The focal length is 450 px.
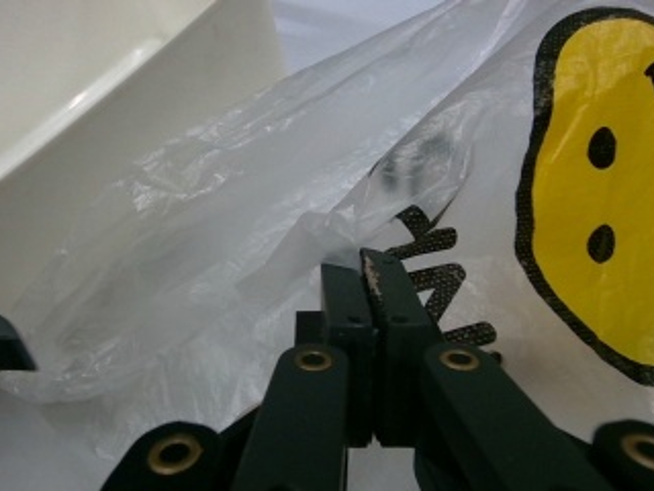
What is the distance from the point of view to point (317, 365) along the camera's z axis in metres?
0.07

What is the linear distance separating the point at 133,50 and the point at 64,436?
12.28 inches

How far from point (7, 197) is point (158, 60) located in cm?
8.6

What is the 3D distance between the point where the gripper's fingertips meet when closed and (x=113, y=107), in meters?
0.14

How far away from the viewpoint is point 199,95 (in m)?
0.23

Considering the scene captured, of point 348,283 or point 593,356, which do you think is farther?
point 593,356

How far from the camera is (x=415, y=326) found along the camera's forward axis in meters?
0.08

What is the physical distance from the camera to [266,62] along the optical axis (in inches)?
10.28

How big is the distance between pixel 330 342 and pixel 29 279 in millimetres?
188

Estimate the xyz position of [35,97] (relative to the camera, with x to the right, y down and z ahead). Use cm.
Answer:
(-22.8, -11.6, 33.8)

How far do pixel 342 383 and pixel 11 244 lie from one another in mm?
186

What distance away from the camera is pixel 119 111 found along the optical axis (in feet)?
0.64

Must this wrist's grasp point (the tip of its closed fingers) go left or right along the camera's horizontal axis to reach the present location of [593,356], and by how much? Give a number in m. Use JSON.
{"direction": "right", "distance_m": 0.098}

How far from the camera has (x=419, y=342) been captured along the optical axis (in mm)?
77

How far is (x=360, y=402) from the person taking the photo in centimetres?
7.8

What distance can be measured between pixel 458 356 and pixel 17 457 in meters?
0.23

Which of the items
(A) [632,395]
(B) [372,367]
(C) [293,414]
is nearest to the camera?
(C) [293,414]

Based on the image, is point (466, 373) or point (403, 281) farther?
point (403, 281)

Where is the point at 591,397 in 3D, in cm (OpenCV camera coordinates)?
(10.1, 5.8, 17.1)

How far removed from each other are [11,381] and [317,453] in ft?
0.78

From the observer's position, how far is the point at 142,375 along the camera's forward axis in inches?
8.20

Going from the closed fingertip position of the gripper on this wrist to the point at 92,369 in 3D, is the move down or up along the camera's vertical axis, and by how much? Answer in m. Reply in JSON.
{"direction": "down", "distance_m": 0.053}

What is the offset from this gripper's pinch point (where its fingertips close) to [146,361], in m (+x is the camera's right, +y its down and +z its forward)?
(-0.092, 0.049, 0.097)

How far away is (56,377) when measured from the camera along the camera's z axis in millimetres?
213

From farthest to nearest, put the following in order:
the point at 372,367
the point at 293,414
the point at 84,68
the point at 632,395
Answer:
the point at 84,68 > the point at 632,395 > the point at 372,367 > the point at 293,414

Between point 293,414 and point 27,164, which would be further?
point 27,164

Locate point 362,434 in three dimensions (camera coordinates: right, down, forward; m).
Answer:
(0.006, 0.033, 0.078)
